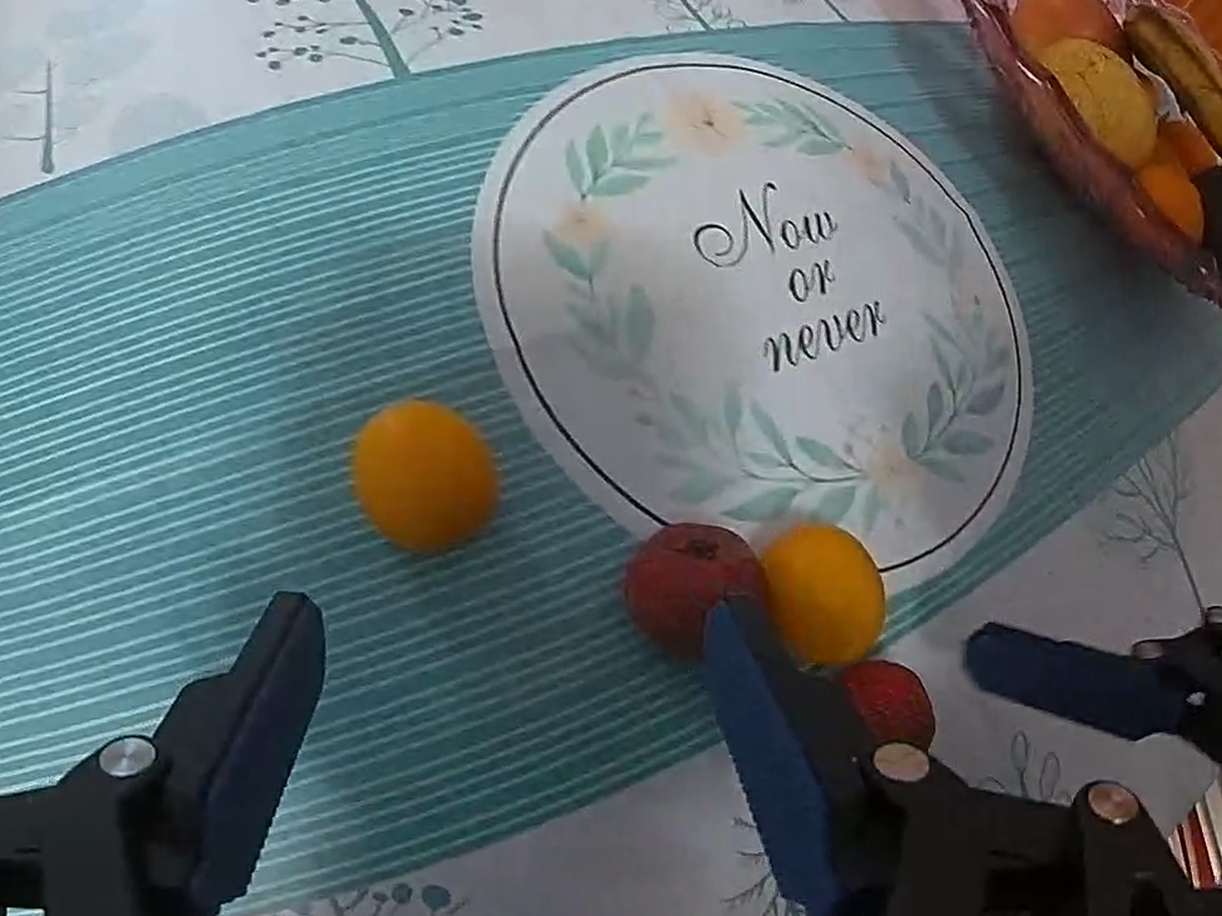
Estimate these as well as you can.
Input: Going left to right through the image, is the big yellow fruit at column 421, row 466 the first of the red fruit at column 685, row 569 and the big yellow fruit at column 421, row 466 you would count?
Output: yes
Input: When pixel columns are numbered from the left, which object has the smaller column index, the big yellow fruit at column 421, row 466 or the red fruit at column 685, row 569?
Output: the big yellow fruit
